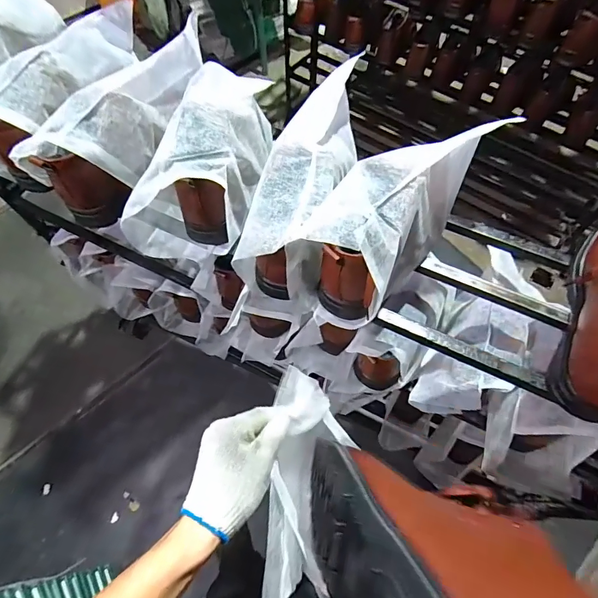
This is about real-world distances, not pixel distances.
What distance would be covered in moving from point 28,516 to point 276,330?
1.313 meters

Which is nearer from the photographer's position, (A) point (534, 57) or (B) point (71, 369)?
(A) point (534, 57)

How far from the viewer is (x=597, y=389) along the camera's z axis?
42.3cm

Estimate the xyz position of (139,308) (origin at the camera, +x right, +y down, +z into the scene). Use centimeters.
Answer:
(-44.9, 2.7, 109.4)

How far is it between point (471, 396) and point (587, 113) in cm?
134.1

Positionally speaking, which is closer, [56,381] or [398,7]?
[398,7]

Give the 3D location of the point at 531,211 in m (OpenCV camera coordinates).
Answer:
(1.307, -0.492, 2.177)

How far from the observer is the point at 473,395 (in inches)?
22.77

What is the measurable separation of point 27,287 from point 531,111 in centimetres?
228.6

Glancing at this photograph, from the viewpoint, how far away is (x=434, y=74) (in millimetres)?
1555

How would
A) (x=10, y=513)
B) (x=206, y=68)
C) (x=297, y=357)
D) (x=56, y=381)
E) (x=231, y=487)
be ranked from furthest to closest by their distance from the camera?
(x=56, y=381) → (x=10, y=513) → (x=297, y=357) → (x=206, y=68) → (x=231, y=487)

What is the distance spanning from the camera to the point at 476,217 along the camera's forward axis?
2243 millimetres

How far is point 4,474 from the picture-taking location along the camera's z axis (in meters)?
1.462

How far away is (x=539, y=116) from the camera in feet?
4.955

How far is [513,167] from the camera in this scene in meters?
2.243

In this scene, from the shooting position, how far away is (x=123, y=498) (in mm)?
1405

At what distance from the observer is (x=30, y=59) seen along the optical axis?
592 mm

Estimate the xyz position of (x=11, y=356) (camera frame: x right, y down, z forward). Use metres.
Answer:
(-1.236, 0.245, 1.668)

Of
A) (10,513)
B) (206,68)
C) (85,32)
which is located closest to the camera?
(206,68)

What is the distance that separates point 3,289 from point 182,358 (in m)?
0.958

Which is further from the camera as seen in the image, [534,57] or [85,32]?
[534,57]

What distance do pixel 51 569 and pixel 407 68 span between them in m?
2.216

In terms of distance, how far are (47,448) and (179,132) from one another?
1.515m
